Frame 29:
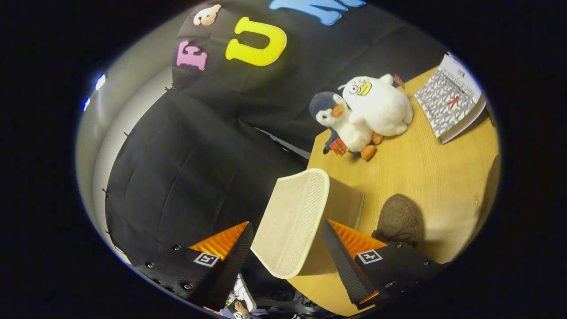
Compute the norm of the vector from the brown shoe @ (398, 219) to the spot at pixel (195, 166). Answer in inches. 41.3
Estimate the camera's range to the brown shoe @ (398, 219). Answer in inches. 6.3
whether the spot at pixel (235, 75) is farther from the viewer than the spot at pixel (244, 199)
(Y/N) N.
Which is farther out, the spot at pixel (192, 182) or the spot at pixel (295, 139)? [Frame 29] spot at pixel (295, 139)
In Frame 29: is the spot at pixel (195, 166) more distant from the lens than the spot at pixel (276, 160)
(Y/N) N.
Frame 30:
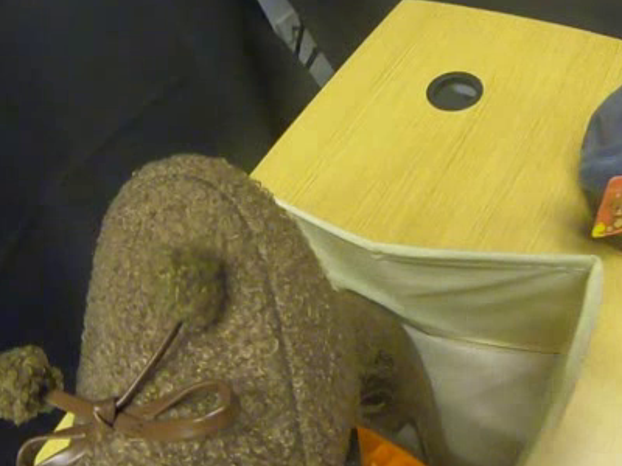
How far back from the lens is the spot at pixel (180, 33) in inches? 29.1
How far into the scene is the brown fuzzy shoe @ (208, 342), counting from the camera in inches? 5.0
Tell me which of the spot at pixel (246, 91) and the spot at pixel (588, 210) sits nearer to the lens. spot at pixel (588, 210)
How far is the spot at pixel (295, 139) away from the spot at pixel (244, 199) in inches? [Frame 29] 23.6
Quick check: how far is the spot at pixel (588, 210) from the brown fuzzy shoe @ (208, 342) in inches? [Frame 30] 14.2
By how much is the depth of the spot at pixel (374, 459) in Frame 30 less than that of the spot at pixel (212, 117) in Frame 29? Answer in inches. 32.7
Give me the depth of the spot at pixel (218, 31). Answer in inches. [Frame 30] 30.7
